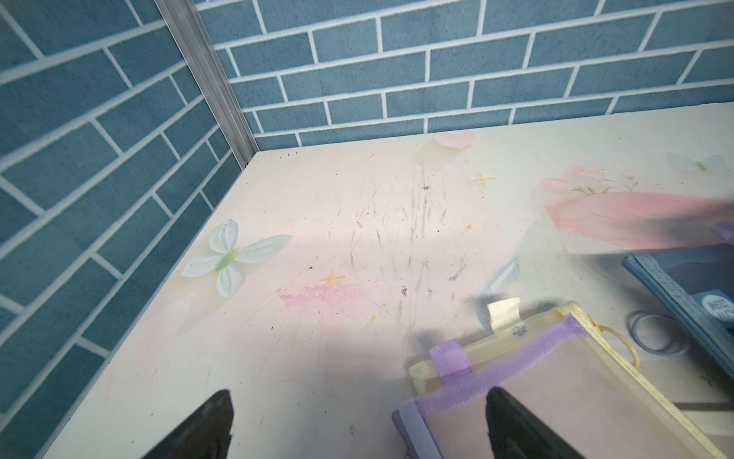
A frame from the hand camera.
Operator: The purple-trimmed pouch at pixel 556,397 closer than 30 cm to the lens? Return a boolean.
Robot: True
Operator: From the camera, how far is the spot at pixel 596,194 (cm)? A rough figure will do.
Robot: 25 cm.
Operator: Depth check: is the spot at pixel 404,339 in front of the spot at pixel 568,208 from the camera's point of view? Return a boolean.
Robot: True
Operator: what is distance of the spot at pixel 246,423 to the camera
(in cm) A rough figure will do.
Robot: 17 cm.
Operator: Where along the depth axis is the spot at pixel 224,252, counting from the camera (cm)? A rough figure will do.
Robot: 28 cm.
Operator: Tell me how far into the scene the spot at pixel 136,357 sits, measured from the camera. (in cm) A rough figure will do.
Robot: 22 cm.
